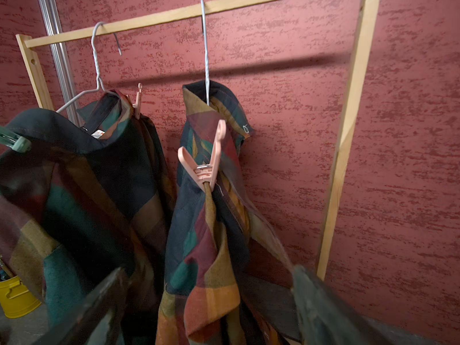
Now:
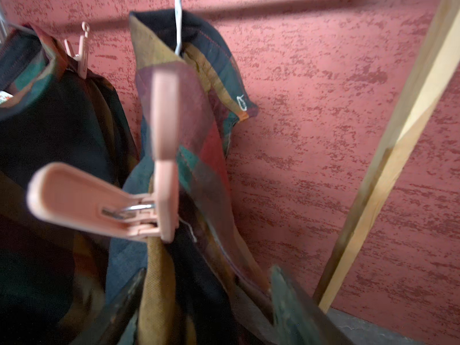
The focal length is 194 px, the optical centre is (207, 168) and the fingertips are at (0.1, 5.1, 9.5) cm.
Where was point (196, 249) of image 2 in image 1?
[223, 200]
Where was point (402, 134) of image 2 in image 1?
[342, 141]
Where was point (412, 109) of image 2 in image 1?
[343, 123]
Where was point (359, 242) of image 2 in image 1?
[331, 227]
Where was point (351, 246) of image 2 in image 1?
[326, 232]
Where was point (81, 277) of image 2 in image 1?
[138, 254]
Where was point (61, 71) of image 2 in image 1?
[130, 116]
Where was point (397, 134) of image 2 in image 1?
[339, 141]
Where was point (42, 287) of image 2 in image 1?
[120, 253]
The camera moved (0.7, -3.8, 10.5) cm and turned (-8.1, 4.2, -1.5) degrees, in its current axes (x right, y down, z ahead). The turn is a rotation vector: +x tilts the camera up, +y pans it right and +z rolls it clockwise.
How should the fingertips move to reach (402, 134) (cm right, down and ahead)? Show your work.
Same point in image 1: (342, 141)
Lens distortion: small
Corrected for the turn = (342, 141) rotated by (8.1, -4.2, 1.5) degrees = (326, 118)
Disparity in x = 326 - 402 = -76 px
Pixels from centre = 326 - 207 = 119 px
Depth = (focal length · move right - pixels from centre · move ahead) / disparity = (194 · 0.7 - 119 · 10.5) / (-76) = (135.8 - 1249.5) / (-76) = -1113.7 / (-76) = 14.7 cm
Right of the camera ≈ 14.8 cm
Down from the camera ≈ -2.4 cm
Offset = (right, down, depth) - fingertips = (14.8, -2.4, 14.7) - (0.1, 5.1, 9.5) = (14.7, -7.5, 5.2) cm
Would the fingertips close on that exact spot? no
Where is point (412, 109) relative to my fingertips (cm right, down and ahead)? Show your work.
Same point in image 1: (343, 123)
Lens distortion: small
Corrected for the turn = (343, 123) rotated by (8.1, -4.2, 1.5) degrees = (329, 99)
Disparity in x = 329 - 412 = -83 px
Pixels from centre = 329 - 207 = 122 px
Depth = (focal length · move right - pixels from centre · move ahead) / disparity = (194 · 0.7 - 122 · 10.5) / (-83) = (135.8 - 1281) / (-83) = -1145.2 / (-83) = 13.8 cm
Right of the camera ≈ 14.6 cm
Down from the camera ≈ -3.9 cm
Offset = (right, down, depth) - fingertips = (14.6, -3.9, 13.8) - (0.1, 5.1, 9.5) = (14.5, -9.0, 4.3) cm
Would the fingertips close on that exact spot? no
